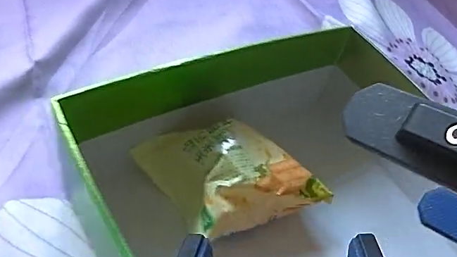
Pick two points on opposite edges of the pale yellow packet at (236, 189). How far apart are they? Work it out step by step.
True span ≈ 5.8 cm
Endpoints: (215, 124), (249, 227)
Apparent span = √((249 - 215)² + (227 - 124)²) = 108 px
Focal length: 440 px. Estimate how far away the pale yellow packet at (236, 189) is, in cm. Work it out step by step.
Depth = focal length · true span / apparent span = 440 · 5.8 / 108 = 23.6 cm
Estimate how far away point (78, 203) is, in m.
0.18
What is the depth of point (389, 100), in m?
0.11
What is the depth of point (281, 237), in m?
0.24
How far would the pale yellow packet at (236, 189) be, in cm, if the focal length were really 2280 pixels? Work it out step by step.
Depth = focal length · true span / apparent span = 2280 · 5.8 / 108 = 122.4 cm
